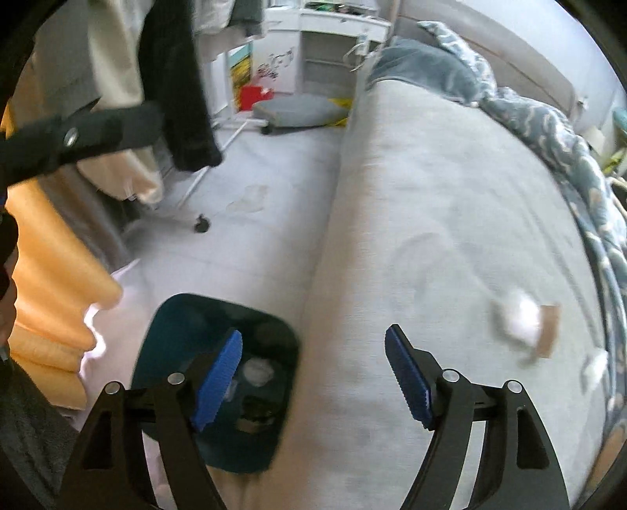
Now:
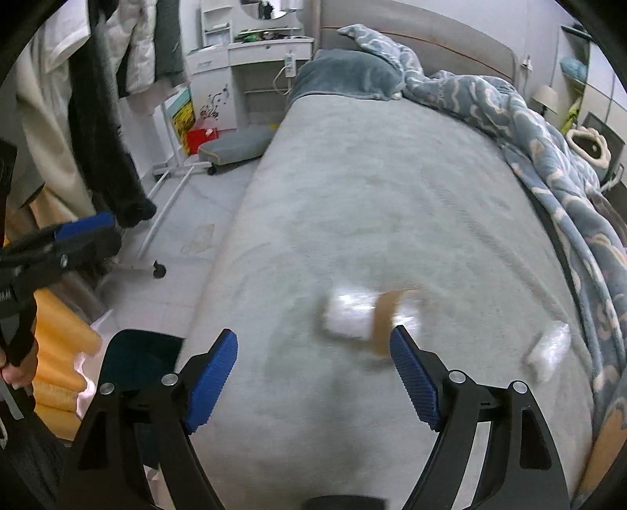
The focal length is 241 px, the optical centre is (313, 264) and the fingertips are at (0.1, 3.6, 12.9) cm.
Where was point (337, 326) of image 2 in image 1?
[519, 330]
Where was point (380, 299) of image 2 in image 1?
[543, 311]
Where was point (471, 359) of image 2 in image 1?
[561, 366]
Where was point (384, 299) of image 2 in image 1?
[547, 312]
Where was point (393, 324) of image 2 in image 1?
[556, 334]
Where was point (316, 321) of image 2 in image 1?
[492, 323]
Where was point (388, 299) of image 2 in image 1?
[550, 311]
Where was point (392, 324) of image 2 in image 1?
[555, 334]
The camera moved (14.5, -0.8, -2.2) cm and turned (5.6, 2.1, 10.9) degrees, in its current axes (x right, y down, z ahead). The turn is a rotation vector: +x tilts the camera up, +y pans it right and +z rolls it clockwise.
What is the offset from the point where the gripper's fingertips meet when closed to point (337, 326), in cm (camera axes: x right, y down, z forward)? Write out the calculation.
In image 1: (519, 330)
Lens distortion: too large to triangulate
Depth ≈ 15.3 cm
Right of the camera ≈ 1.6 cm
Down from the camera ≈ 4.1 cm
From the fingertips = (right, down, depth) − fingertips = (1.6, 4.1, 15.3) − (0.1, 3.6, 12.9) = (1.5, 0.5, 2.4) cm
Would closing now pinch that exact spot? no
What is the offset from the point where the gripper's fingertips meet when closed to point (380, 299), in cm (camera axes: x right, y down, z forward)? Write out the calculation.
In image 1: (543, 311)
Lens distortion: too large to triangulate
Depth ≈ 15.0 cm
Right of the camera ≈ 4.3 cm
Down from the camera ≈ 2.3 cm
From the fingertips = (right, down, depth) − fingertips = (4.3, 2.3, 15.0) − (0.1, 3.6, 12.9) = (4.2, -1.3, 2.1) cm
Would closing now pinch that exact spot? no
